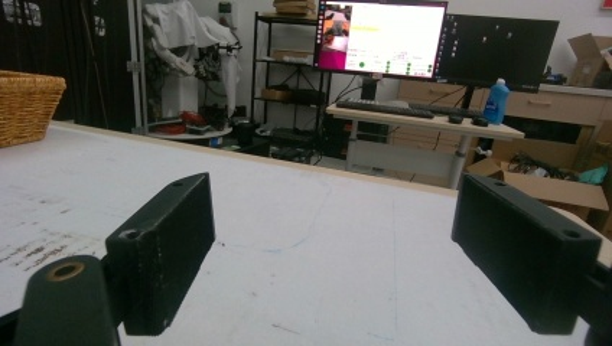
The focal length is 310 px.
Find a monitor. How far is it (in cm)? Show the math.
Location: (378, 36)
Edges: (318, 29), (438, 40)
Size in the image = √((438 - 318)² + (40 - 29)²) = 121 px
Physical size ≈ 58.0 cm
Depth = focal length × physical size / size in the image = 310 × 58.0 / 121 = 148.6 cm
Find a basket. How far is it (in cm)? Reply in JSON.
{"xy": [25, 101], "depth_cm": 39.6}
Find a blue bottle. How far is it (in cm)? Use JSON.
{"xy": [497, 101], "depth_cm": 133.7}
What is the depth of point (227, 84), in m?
2.965
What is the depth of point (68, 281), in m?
0.054
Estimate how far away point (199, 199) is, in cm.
9.1
